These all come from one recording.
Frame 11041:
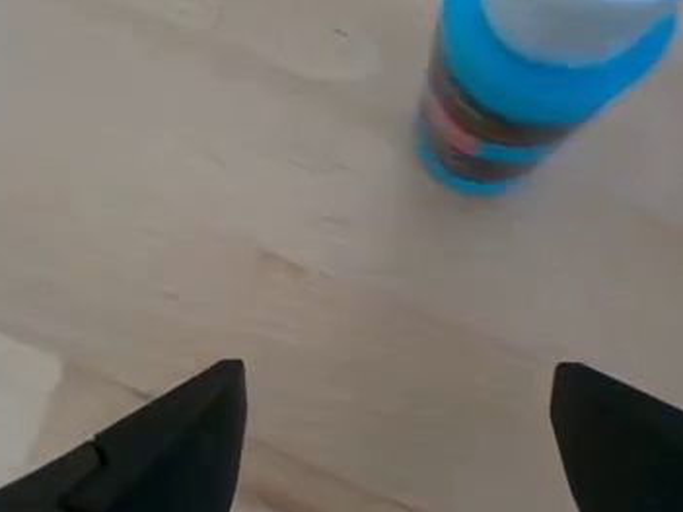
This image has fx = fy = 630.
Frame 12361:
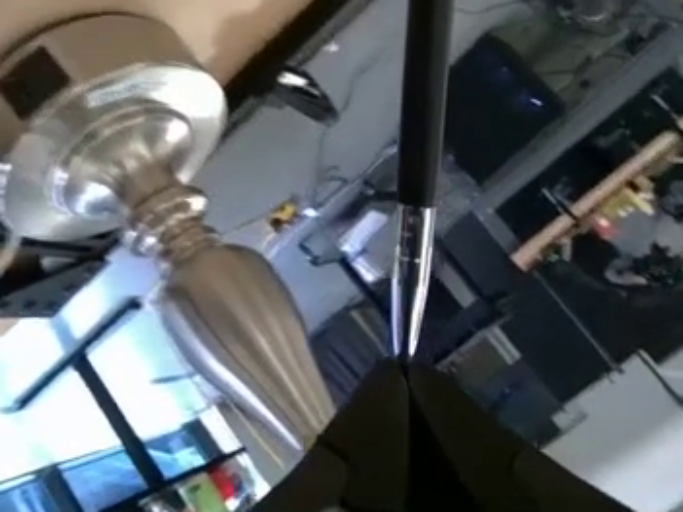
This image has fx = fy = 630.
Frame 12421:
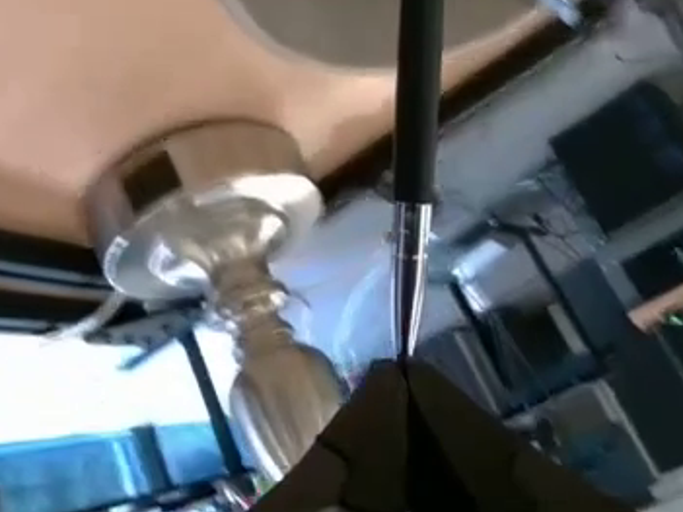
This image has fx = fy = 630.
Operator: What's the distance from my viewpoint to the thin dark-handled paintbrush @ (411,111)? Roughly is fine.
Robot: 10 cm from the camera.
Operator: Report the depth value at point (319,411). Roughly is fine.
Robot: 31 cm.
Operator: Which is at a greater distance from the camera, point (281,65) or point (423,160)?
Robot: The more distant is point (281,65).
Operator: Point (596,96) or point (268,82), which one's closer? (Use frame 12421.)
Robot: Pretty sure it's point (268,82).
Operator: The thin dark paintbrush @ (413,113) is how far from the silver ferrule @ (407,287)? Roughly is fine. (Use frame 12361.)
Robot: roughly 3 cm
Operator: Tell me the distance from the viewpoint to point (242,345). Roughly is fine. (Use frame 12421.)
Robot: Depth: 32 cm.
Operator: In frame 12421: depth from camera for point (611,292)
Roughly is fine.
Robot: About 301 cm.
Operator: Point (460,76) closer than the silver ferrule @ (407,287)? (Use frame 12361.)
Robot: no
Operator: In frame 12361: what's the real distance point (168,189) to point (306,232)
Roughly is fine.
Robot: Best guess: 290 cm.
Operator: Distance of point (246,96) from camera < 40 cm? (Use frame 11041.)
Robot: yes
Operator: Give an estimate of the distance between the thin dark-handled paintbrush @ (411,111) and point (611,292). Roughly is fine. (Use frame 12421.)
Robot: approx 319 cm
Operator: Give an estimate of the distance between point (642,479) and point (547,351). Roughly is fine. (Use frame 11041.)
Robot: approx 9 cm
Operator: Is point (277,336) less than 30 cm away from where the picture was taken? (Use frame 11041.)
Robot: yes
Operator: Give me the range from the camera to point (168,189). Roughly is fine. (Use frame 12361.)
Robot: About 31 cm.
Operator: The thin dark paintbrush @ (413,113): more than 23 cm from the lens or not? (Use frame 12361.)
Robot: no
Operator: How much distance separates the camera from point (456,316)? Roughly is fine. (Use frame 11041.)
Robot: 16 cm.
